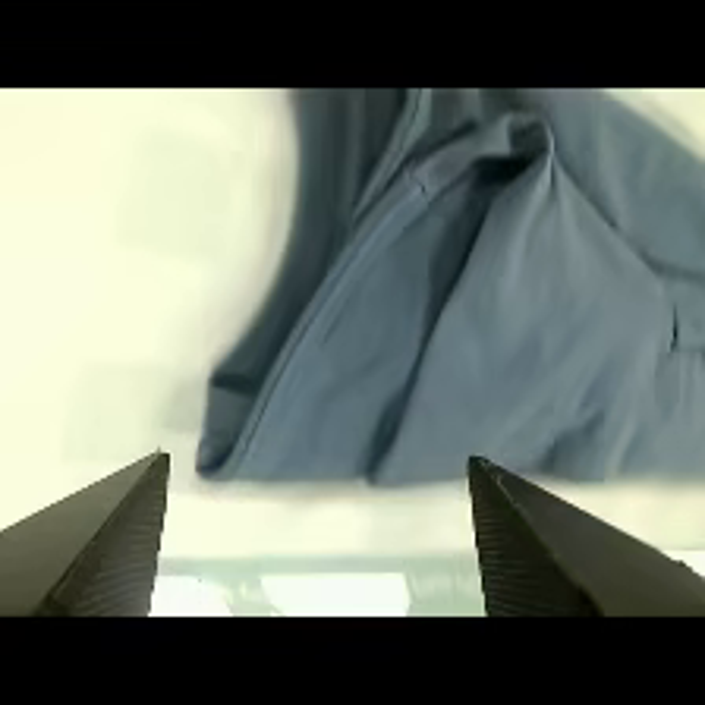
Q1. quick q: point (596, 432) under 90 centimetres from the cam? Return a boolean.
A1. True

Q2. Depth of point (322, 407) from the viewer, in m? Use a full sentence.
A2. Point (322, 407) appears at a camera distance of 0.323 metres.

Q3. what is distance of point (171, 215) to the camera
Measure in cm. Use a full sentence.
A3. From where the picture was taken, point (171, 215) is about 25.9 centimetres away.

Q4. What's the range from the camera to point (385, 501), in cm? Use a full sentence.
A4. Point (385, 501) lies at roughly 37.0 centimetres from the camera.

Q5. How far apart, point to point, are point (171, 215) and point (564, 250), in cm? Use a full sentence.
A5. Point (564, 250) lies at a distance from point (171, 215) of about 17.9 centimetres.

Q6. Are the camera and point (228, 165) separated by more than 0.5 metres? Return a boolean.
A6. False

